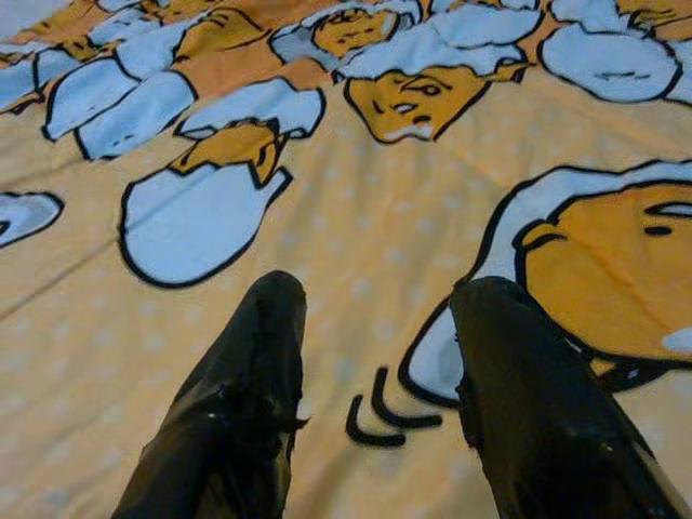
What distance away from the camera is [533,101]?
335mm

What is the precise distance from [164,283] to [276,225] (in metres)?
0.075

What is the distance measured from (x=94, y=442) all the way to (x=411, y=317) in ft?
0.510

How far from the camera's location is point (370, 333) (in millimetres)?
213

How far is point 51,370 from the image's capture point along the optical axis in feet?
0.768

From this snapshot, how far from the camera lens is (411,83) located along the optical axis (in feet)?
1.254

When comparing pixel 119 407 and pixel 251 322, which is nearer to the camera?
pixel 251 322

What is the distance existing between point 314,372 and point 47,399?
13.2cm

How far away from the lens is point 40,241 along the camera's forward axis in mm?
309

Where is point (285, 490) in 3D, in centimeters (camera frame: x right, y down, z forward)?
(-1.0, 4.2, 8.0)

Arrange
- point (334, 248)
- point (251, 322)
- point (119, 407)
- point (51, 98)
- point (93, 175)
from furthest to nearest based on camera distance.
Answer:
point (51, 98) → point (93, 175) → point (334, 248) → point (119, 407) → point (251, 322)

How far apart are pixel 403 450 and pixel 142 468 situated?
13.7 centimetres

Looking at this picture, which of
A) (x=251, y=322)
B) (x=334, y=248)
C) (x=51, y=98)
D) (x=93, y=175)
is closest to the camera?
(x=251, y=322)

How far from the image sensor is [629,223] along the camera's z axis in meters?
0.234

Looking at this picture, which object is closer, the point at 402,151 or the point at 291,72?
the point at 402,151

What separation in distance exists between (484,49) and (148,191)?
32.2cm

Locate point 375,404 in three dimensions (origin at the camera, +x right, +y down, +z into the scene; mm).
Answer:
(14, 64, 191)

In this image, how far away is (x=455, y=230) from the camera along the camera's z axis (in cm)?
25.2

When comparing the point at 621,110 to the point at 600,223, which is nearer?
the point at 600,223

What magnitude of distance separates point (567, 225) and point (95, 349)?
0.873 feet

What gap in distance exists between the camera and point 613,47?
373 mm

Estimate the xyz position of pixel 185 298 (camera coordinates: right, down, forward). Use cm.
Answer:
(-9.0, 2.3, 24.9)

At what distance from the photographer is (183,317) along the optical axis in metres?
0.239
